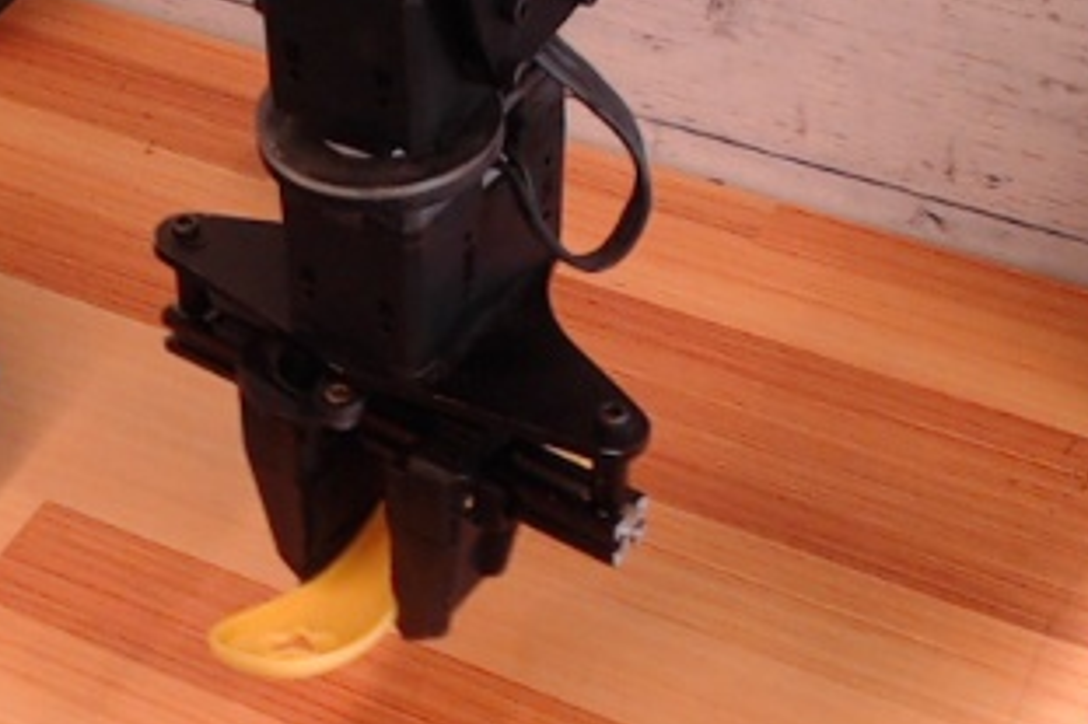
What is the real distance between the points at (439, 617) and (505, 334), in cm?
5.9
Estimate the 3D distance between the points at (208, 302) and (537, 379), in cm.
7.4
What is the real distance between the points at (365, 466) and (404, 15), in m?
0.128
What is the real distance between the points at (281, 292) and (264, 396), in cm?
2.0
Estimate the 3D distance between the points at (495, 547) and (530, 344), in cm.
5.7
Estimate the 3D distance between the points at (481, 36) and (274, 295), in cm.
8.2
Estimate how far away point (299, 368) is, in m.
0.386
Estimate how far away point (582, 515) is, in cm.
36.2
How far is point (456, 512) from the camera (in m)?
0.369
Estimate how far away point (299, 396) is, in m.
0.385
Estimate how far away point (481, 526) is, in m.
0.377
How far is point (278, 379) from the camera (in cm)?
38.3
